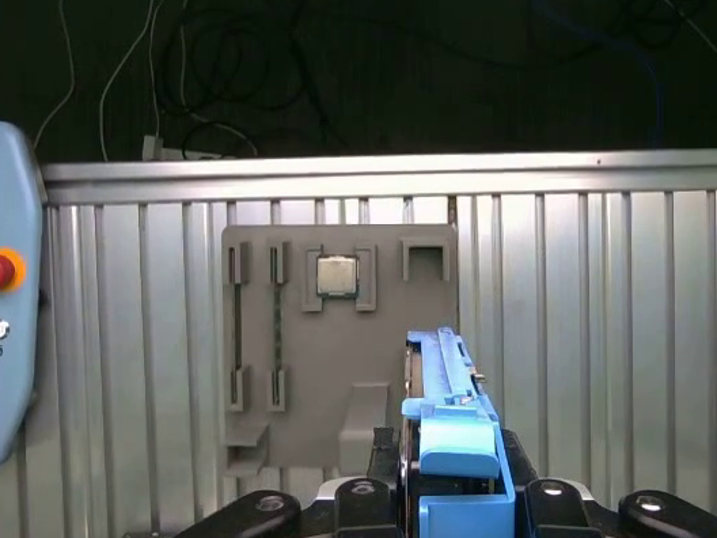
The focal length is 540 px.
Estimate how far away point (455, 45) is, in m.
1.312
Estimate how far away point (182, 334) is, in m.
0.481
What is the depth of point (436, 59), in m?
1.311
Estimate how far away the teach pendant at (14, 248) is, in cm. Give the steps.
Physical span: about 27.1 cm
Edges: (14, 125), (14, 444)
Span in pixels = 444 - 125 = 319 px
Distance = focal length * physical span / span in pixels = 540 * 27.1 / 319 = 45.9 cm
